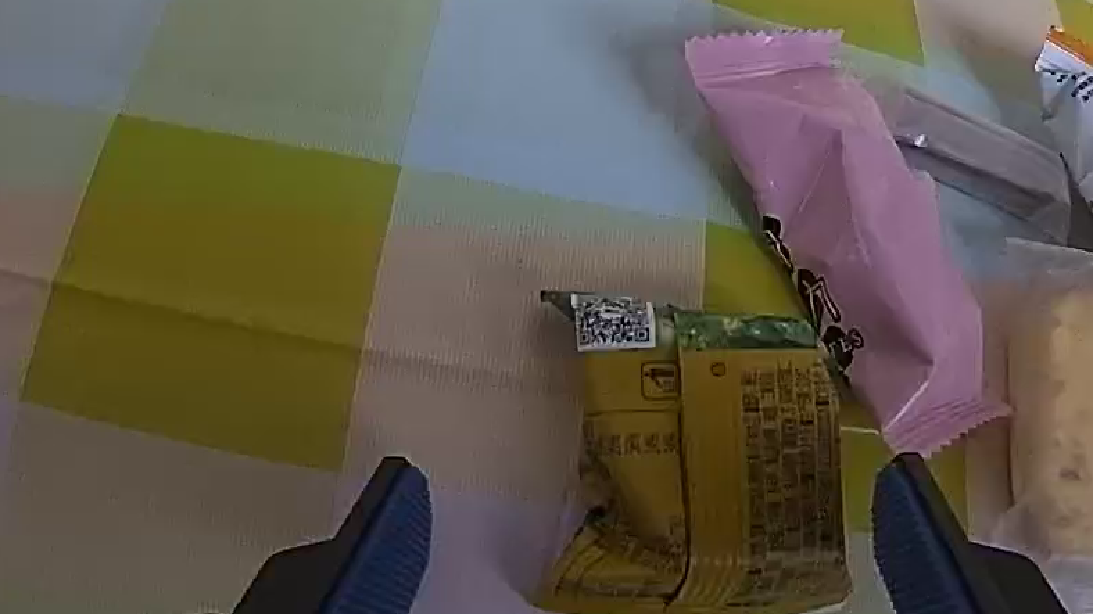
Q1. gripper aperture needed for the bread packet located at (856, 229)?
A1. approx. 32 mm

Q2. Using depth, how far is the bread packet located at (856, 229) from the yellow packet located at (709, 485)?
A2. approx. 54 mm

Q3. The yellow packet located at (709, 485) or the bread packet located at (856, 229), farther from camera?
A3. the bread packet

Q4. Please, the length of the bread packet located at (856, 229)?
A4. approx. 84 mm

